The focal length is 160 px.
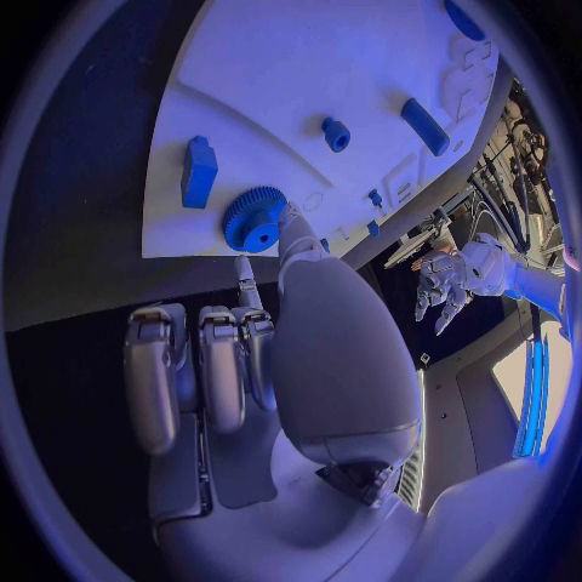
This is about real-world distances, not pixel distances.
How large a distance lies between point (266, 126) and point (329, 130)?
1.34 inches

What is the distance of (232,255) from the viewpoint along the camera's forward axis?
17.0 cm

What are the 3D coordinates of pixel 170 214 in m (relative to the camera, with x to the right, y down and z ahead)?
(-0.080, -0.042, 0.091)

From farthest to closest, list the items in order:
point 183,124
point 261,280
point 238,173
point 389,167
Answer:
point 261,280
point 389,167
point 238,173
point 183,124

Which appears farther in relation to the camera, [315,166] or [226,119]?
[315,166]

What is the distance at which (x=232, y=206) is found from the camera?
111 millimetres

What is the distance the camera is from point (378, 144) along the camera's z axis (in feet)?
0.339

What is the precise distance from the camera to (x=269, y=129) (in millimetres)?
66

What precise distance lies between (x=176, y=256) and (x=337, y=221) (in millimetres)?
202

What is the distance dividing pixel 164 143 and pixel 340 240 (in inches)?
11.04

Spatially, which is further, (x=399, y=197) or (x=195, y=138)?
(x=399, y=197)

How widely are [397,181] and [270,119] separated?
194mm

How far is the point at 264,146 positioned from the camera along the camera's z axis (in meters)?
0.085

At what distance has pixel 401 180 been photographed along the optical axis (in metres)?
0.170

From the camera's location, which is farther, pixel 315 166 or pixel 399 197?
pixel 399 197

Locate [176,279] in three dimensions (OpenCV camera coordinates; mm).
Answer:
(-126, -10, 162)

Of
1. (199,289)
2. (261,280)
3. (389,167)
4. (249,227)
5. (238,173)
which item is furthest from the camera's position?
(261,280)

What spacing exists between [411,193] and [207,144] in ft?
1.038

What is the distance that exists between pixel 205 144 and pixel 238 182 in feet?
0.126

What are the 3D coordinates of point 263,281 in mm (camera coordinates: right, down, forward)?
(-43, -13, 311)

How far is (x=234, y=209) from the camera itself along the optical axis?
0.359 ft

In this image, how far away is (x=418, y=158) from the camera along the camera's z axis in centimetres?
14.5

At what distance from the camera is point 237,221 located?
0.371 feet
